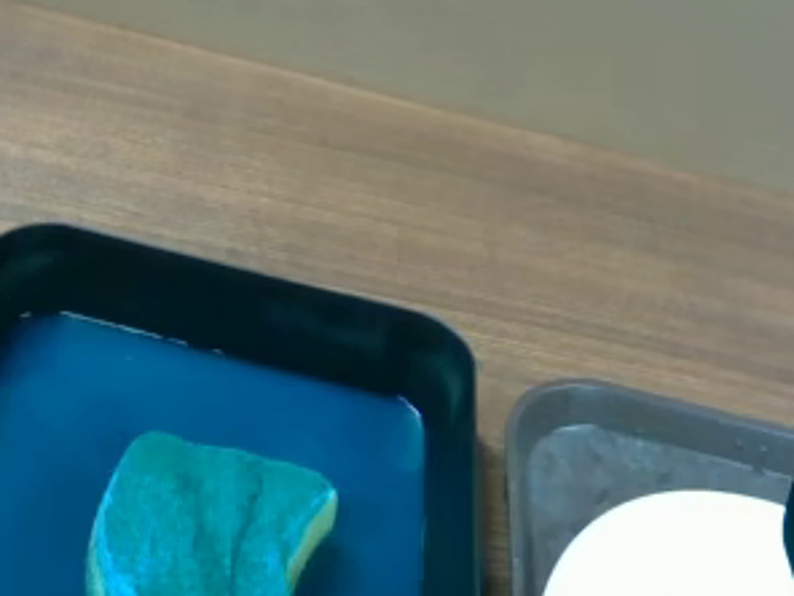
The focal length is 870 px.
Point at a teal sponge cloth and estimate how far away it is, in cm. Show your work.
Pixel: (213, 522)
Endpoints: (93, 541), (295, 584)
Apparent size = √((295 − 93)² + (584 − 541)²) = 207 px
Real size ≈ 5.7 cm
Distance = focal length × real size / apparent size = 870 × 5.7 / 207 = 24.0 cm
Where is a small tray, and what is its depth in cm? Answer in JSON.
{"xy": [100, 339], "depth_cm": 34.7}
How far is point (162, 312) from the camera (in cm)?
34.9
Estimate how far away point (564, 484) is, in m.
0.337
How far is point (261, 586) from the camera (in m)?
0.238
